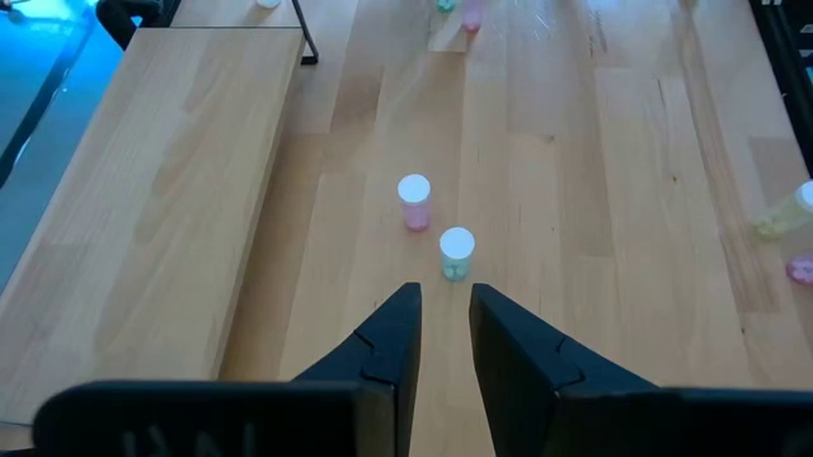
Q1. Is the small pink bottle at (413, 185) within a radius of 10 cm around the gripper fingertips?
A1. No

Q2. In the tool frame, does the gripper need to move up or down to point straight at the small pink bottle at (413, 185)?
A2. Down

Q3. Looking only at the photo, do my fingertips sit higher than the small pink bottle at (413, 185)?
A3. No

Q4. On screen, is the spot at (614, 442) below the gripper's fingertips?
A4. Yes

